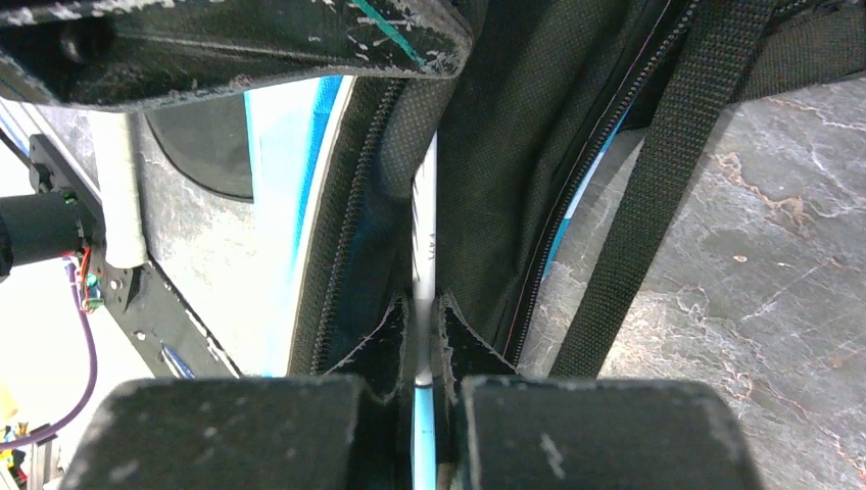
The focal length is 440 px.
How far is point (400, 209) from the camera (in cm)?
12.3
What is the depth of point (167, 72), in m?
0.086
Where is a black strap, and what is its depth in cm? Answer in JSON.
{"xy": [731, 20], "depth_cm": 13.6}
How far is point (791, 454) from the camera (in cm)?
16.1
